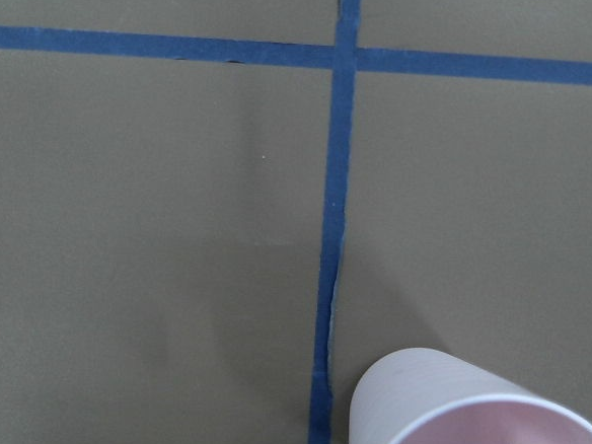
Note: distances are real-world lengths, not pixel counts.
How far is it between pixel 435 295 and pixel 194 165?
0.394ft

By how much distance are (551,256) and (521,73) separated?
0.081 meters

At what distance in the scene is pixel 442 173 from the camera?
0.679 ft

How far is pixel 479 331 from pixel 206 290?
12.2 centimetres

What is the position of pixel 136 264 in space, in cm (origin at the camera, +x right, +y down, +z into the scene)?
(-7.0, 1.9, 20.6)

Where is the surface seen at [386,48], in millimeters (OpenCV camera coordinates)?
(39, -75, 206)

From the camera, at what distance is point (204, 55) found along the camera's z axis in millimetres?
205

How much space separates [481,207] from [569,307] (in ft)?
0.194

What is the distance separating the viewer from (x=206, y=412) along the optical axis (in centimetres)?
20.8

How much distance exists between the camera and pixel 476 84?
0.206 meters

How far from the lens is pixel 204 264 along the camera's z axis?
20.6 centimetres

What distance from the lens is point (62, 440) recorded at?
20.7 cm

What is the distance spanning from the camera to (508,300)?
0.208m

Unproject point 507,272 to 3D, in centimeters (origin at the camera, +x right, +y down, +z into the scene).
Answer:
(9.2, 2.2, 20.8)

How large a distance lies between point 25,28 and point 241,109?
0.331ft

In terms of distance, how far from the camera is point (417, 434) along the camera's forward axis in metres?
0.205

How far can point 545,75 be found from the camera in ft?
0.678

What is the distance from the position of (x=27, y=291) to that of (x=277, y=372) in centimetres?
11.6
